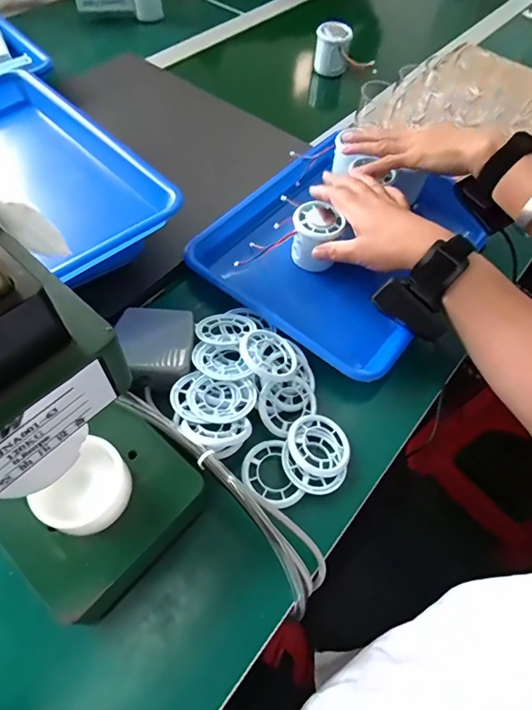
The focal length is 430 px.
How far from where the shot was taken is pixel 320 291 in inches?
20.07

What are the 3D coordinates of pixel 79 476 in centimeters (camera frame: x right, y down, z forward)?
(-12.9, 8.5, 29.9)

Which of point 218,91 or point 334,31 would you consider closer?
point 334,31

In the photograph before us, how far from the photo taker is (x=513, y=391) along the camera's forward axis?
38.6 centimetres

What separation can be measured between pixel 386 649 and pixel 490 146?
0.464 metres

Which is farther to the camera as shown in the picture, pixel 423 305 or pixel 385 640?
pixel 423 305

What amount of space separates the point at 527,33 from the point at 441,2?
33.3cm

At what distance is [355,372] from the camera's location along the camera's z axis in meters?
0.400

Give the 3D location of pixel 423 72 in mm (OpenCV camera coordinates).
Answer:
(247, -442, 675)

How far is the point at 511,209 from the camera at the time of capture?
445 millimetres

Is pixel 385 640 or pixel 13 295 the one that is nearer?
pixel 13 295

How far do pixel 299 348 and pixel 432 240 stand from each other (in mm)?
155

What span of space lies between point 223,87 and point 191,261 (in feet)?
2.760

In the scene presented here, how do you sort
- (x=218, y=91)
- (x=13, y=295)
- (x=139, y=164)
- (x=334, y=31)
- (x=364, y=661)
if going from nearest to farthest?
(x=13, y=295)
(x=364, y=661)
(x=139, y=164)
(x=334, y=31)
(x=218, y=91)

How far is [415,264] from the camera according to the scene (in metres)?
0.392

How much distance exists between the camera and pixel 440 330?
399 mm

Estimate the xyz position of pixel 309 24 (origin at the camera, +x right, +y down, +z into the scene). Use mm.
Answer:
(109, -830, 1081)

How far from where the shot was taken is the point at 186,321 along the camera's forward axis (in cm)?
42.8

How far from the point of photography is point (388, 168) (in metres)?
0.486

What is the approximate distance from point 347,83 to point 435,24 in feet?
2.199

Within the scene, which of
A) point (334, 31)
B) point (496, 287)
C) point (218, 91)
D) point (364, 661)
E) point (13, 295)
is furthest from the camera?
point (218, 91)

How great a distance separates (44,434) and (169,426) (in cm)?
19.1

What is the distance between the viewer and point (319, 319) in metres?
0.522
